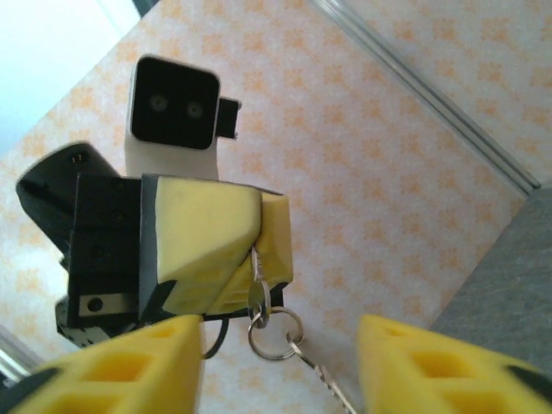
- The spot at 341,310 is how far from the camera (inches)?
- 29.9 in
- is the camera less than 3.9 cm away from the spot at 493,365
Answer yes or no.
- No
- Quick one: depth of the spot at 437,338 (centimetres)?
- 7.5 cm
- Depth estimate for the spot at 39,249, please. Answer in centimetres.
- 70.1 cm
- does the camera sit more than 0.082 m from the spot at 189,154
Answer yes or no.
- Yes
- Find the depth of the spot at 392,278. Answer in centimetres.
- 77.6 cm
